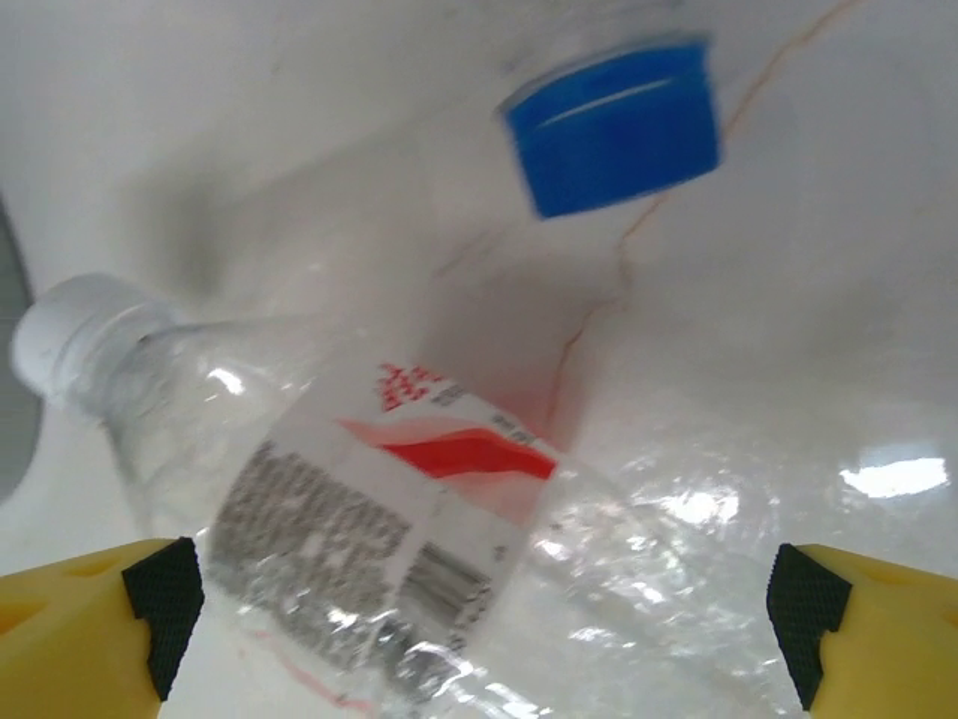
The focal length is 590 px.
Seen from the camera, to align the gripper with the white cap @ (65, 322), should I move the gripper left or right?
left

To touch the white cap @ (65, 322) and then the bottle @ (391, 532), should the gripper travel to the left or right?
right

